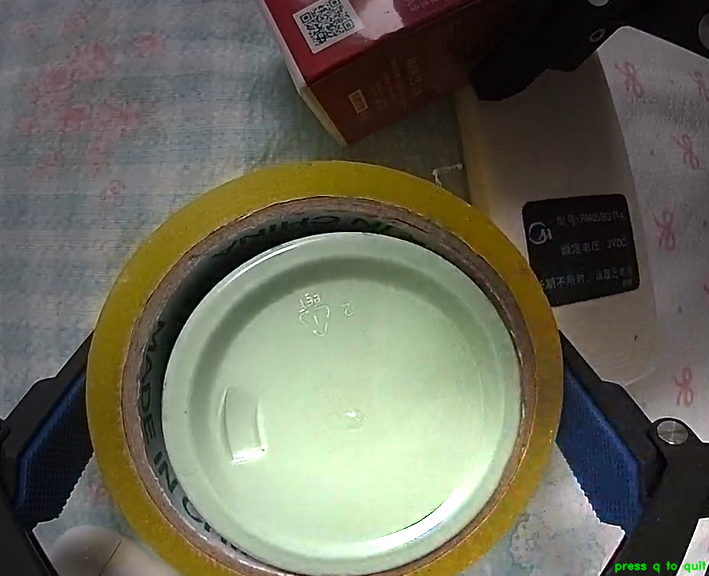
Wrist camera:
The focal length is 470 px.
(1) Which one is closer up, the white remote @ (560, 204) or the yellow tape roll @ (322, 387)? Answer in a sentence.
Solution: Checking the white remote @ (560, 204) against the yellow tape roll @ (322, 387), the one with less depth is the yellow tape roll.
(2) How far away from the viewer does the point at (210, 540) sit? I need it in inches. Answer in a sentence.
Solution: Looking through the camera, the point at (210, 540) is about 3.1 inches away.
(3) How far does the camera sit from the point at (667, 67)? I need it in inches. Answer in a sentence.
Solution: The distance from the camera to the point at (667, 67) is 6.0 inches.
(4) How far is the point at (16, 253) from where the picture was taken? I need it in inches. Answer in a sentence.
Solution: Relative to the camera, the point at (16, 253) sits at a depth of 4.1 inches.
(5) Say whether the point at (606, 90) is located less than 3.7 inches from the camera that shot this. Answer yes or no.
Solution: No.
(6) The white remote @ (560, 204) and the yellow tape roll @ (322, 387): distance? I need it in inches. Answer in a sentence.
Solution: The white remote @ (560, 204) and the yellow tape roll @ (322, 387) sit about 3.3 inches from each other.
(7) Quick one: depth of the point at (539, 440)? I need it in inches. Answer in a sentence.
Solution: Relative to the camera, the point at (539, 440) sits at a depth of 3.6 inches.
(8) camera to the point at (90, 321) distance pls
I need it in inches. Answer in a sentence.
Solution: From the look of it, the point at (90, 321) is 4.3 inches from the camera.
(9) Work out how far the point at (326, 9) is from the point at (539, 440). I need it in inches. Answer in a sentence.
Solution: The 3D distance between the point at (326, 9) and the point at (539, 440) comes to 4.1 inches.
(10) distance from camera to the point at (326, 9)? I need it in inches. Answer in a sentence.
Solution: From the viewpoint of this photo, the point at (326, 9) is 3.6 inches away.
